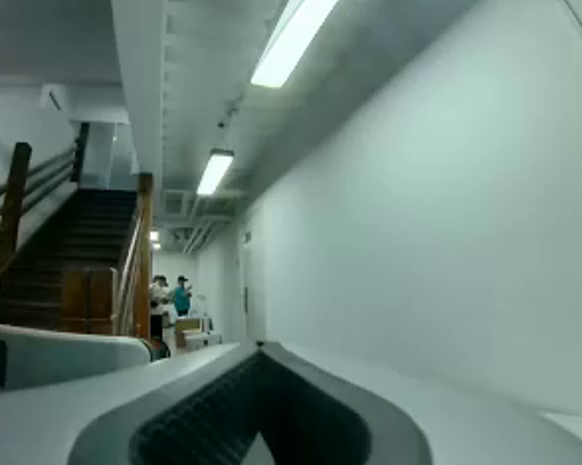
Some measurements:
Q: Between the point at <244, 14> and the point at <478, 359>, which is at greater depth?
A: The more distant is the point at <244, 14>.
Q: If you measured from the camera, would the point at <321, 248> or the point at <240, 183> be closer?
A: That's the point at <321, 248>.
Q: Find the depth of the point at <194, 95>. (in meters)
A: Roughly 2.02 m.
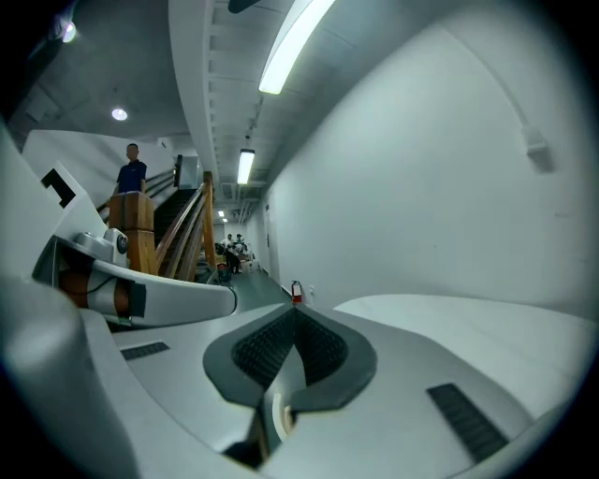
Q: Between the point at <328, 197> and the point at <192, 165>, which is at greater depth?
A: The more distant is the point at <192, 165>.
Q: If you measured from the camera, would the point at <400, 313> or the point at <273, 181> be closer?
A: That's the point at <400, 313>.
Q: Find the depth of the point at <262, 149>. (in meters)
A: Roughly 2.18 m.
